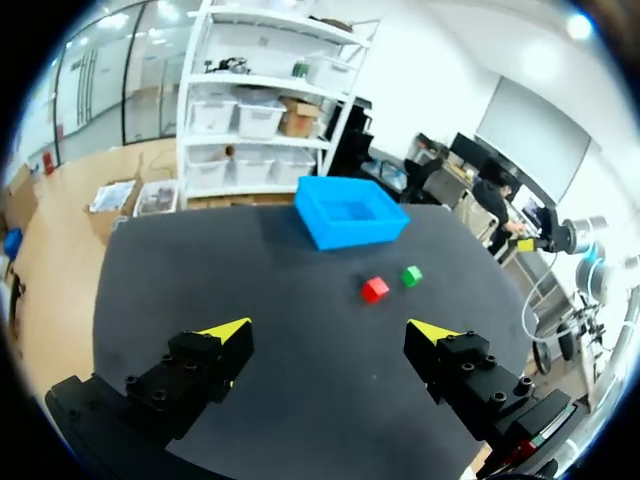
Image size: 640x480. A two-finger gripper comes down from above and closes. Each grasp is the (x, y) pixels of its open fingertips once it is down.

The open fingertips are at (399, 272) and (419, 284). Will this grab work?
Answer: Yes

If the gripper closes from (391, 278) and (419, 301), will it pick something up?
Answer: No

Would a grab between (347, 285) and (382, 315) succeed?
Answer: No

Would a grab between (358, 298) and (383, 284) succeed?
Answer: Yes

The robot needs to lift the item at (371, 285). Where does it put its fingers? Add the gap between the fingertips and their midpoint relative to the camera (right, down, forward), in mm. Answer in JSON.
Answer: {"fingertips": [[354, 279], [387, 309]], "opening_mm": 79, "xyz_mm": [73, 86, 357]}

